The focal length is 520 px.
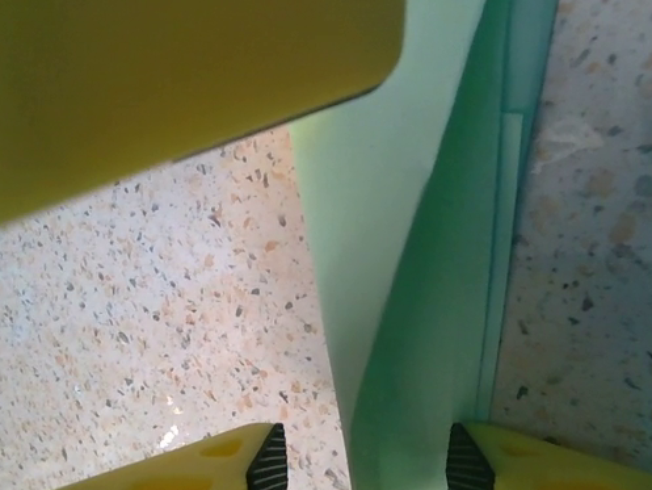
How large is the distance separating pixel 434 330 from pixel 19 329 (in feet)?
0.587

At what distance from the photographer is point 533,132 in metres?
0.075

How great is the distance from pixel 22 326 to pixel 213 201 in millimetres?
125

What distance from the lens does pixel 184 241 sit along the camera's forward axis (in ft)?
0.429

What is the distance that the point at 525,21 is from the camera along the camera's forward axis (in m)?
0.072

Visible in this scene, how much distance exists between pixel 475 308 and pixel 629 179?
3.0 centimetres

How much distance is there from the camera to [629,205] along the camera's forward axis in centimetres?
6.9

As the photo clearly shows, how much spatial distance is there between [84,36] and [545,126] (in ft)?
0.217

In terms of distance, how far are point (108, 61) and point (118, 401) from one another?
0.162 meters

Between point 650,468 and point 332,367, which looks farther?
point 332,367

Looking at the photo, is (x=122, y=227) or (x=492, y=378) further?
(x=122, y=227)

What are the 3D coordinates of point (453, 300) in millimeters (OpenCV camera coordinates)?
(22, 9, 86)

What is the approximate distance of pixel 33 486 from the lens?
0.226m

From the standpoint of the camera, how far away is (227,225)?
12.0cm

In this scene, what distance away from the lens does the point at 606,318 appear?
73 mm

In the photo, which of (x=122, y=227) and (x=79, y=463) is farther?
(x=79, y=463)

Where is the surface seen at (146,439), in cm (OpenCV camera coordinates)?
(-5.5, 6.0, 16.0)

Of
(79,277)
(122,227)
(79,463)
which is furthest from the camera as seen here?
(79,463)

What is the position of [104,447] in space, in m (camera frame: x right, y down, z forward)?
(-0.076, 0.069, 0.178)

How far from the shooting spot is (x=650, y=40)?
0.064 meters

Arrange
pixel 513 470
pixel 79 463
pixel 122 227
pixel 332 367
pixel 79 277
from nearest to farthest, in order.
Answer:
pixel 513 470, pixel 332 367, pixel 122 227, pixel 79 277, pixel 79 463

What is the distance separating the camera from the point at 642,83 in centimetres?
6.5

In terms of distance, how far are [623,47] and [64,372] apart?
0.192 m
